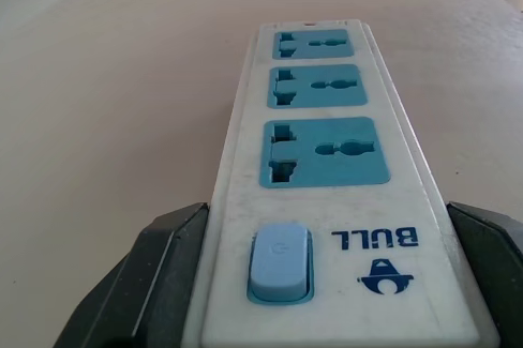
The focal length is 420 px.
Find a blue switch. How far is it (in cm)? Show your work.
Pixel: (281, 253)
Edges: (251, 264), (308, 261)
Span in pixels = √((308 − 251)² + (264 − 261)²) = 57 px
Actual span ≈ 1.1 cm
Distance = focal length × actual span / span in pixels = 420 × 1.1 / 57 = 8.1 cm
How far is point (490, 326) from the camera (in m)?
0.070
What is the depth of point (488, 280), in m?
0.076
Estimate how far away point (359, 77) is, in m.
0.153
